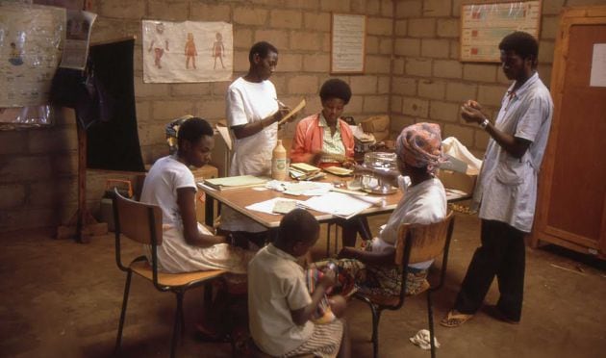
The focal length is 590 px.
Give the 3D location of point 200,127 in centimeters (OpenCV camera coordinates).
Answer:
(-46, -23, 268)

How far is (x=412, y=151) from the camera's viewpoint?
2570mm

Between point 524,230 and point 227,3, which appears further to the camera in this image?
point 227,3

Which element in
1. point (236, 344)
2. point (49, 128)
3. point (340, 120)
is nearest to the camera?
point (236, 344)

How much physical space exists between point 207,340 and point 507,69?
2184 mm

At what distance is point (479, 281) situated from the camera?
3484mm

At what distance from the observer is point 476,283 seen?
350cm

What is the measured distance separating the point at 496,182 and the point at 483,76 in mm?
2761

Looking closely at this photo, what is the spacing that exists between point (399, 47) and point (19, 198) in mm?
4255

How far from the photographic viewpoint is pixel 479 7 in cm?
570

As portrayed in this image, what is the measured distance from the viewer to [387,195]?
10.6ft

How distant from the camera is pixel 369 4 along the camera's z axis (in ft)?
21.4

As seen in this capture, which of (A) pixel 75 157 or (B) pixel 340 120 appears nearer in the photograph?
(B) pixel 340 120

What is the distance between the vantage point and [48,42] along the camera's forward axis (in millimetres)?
4547

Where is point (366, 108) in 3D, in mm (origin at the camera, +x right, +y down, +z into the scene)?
(729, -806, 6758)

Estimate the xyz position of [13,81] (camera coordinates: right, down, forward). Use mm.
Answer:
(-2179, -736, 4469)

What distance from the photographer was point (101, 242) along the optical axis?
15.5 ft

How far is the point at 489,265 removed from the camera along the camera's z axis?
3426mm

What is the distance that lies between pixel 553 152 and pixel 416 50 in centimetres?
235

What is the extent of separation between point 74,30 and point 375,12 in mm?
3358

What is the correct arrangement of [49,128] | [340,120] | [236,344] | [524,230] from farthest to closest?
[49,128], [340,120], [524,230], [236,344]

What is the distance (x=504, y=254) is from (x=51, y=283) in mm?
2872

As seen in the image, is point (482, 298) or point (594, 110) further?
point (594, 110)
